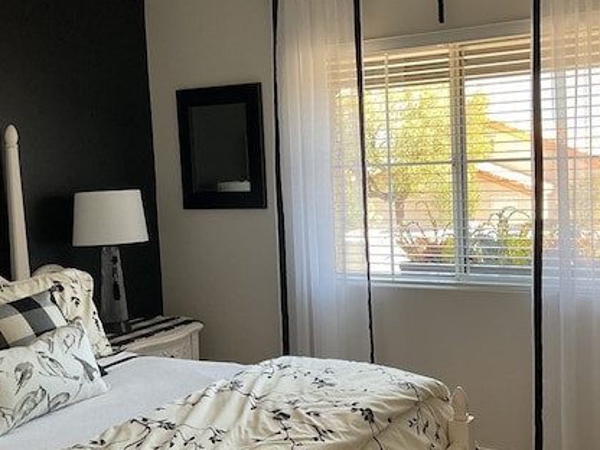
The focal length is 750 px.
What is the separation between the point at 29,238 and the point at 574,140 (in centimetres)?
262

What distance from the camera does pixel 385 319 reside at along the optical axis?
380 cm

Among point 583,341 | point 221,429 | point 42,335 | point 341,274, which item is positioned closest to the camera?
point 221,429

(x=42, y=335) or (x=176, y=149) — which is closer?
(x=42, y=335)

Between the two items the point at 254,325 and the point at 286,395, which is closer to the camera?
the point at 286,395

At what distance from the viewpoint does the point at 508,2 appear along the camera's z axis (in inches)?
133

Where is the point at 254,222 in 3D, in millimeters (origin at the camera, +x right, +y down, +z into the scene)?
(-247, -12, 4174)

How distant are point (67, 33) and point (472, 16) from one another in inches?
81.5

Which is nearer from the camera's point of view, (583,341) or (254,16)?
(583,341)

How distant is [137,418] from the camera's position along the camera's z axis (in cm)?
215

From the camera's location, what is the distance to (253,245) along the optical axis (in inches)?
165

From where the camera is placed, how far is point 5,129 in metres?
3.67

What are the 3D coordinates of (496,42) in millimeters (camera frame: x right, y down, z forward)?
(913, -847, 3440)

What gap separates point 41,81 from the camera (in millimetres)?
3854

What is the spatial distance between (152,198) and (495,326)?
2.13 metres

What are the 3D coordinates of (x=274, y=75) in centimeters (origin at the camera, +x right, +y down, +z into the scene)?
(-13, -78, 396)

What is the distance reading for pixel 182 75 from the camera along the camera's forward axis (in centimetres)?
435

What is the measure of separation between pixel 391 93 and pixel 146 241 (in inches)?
61.0

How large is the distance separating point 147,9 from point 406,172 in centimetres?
186

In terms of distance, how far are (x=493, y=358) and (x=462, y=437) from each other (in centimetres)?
119

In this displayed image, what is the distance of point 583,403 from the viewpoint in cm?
323

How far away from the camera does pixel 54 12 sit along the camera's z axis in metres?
3.93

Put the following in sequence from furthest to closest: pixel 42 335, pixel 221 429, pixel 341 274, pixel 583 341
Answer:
pixel 341 274 → pixel 583 341 → pixel 42 335 → pixel 221 429
